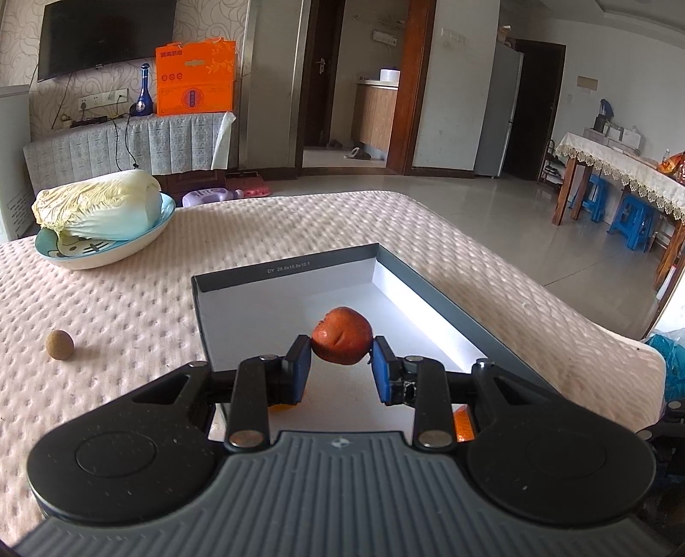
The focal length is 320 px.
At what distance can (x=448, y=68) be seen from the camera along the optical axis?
7.182ft

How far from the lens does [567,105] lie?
2902 millimetres

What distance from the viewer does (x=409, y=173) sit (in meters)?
2.619

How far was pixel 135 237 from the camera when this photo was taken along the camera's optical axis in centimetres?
31.5

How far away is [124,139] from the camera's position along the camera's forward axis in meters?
1.221

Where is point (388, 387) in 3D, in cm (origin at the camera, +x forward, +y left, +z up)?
(10.6, -1.7, -4.2)

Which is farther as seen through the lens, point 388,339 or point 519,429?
point 388,339

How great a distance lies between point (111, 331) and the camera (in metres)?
0.213

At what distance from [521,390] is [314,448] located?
0.059 meters

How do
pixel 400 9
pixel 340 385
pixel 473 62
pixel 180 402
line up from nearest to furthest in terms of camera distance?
1. pixel 180 402
2. pixel 340 385
3. pixel 473 62
4. pixel 400 9

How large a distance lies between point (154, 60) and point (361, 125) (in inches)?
92.06

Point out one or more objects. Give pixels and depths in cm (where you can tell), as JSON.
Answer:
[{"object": "open grey box", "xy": [283, 274], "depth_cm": 26.2}, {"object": "cabbage", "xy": [99, 206], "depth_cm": 28.0}, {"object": "blue plate", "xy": [107, 253], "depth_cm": 26.4}, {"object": "small brown fruit", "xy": [60, 345]}, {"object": "red-orange fruit", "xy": [343, 334], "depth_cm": 14.7}]

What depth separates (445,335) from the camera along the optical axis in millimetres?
235

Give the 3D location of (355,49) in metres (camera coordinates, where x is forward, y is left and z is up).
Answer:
(2.901, -0.154, 2.390)

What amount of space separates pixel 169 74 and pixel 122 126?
34.4cm

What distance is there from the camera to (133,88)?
138.6 centimetres

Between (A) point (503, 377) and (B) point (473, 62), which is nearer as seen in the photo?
(A) point (503, 377)

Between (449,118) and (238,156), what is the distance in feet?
5.971
